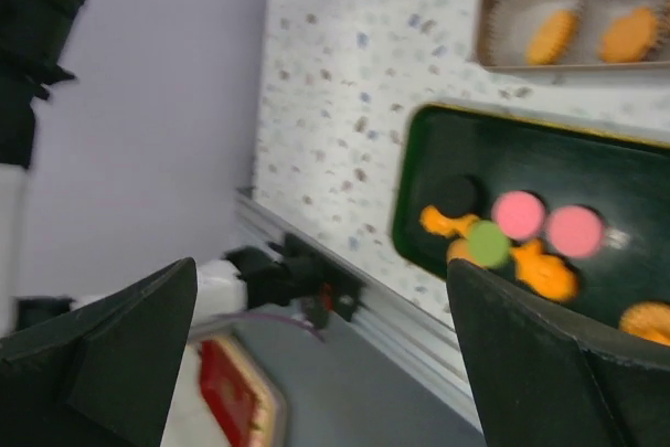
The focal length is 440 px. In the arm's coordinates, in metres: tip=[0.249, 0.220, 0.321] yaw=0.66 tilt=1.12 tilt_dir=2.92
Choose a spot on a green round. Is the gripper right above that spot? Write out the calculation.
Green round: pixel (489, 246)
Going straight down, the gripper lands at: (639, 211)
Error right in the picture ≈ -0.121 m
Error up in the picture ≈ -0.044 m
Picture right, in the arm's axes = (cos(yaw), sin(yaw)) = (cos(0.66), sin(0.66)) = (0.790, 0.613)
Picture up, in the arm's axes = (-sin(yaw), cos(yaw)) = (-0.613, 0.790)
Move = error right * picture right + error up * picture up = -0.121 * (0.790, 0.613) + (-0.044) * (-0.613, 0.790) = (-0.069, -0.109) m
New position = tip + move = (0.249, 0.220) + (-0.069, -0.109) = (0.180, 0.111) m
Distance to move = sqrt((-0.069)^2 + (-0.109)^2) = 0.129 m
Lined up (within 0.02 m)? 0.129 >= 0.02, so no
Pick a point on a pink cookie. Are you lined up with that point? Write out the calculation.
Pink cookie: pixel (519, 210)
Going straight down, the gripper lands at: (639, 211)
Error right in the picture ≈ -0.091 m
Error up in the picture ≈ -0.006 m
Picture right, in the arm's axes = (cos(yaw), sin(yaw)) = (cos(0.66), sin(0.66)) = (0.790, 0.613)
Picture up, in the arm's axes = (-sin(yaw), cos(yaw)) = (-0.613, 0.790)
Move = error right * picture right + error up * picture up = -0.091 * (0.790, 0.613) + (-0.006) * (-0.613, 0.790) = (-0.068, -0.061) m
New position = tip + move = (0.249, 0.220) + (-0.068, -0.061) = (0.181, 0.159) m
Distance to move = sqrt((-0.068)^2 + (-0.061)^2) = 0.091 m
Lined up (within 0.02 m)? 0.091 >= 0.02, so no
